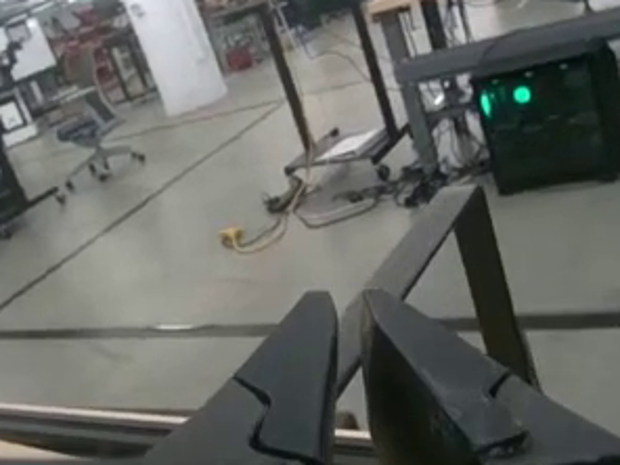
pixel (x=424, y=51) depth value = 291 centimeters.
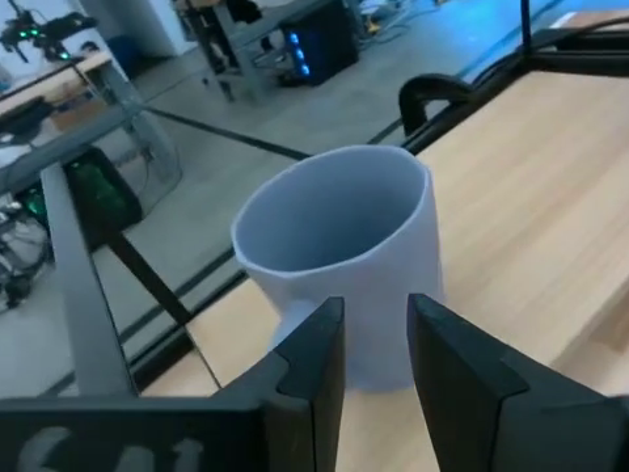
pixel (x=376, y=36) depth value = 351 centimeters.
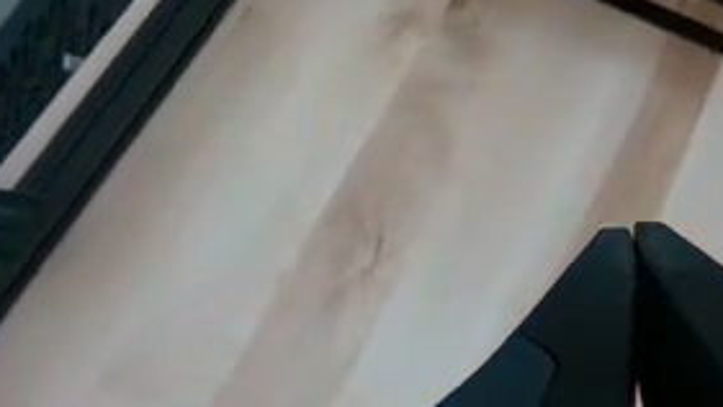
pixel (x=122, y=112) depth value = 39 centimeters.
